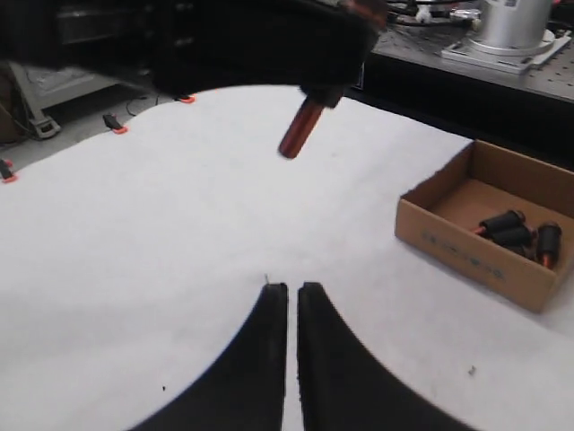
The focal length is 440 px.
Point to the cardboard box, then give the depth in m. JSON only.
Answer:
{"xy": [466, 260], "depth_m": 0.415}

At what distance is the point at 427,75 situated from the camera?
674 mm

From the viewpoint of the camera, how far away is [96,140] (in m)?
0.71

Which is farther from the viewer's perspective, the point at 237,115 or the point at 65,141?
the point at 65,141

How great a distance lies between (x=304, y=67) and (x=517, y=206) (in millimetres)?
415

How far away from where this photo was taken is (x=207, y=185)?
592 millimetres

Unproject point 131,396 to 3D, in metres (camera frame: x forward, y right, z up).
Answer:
(0.362, -0.131, -0.165)

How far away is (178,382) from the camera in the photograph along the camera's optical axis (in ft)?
1.21

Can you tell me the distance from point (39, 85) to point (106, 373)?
2.29m

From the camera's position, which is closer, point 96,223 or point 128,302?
point 128,302

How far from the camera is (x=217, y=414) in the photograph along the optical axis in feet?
0.21

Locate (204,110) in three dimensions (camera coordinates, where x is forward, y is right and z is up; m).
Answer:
(0.767, -0.152, 0.149)

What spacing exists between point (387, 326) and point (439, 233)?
0.10 m

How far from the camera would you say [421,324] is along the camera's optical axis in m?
0.40

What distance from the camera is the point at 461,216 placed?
502 mm

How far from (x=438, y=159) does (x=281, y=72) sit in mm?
466

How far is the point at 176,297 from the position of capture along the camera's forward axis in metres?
0.44
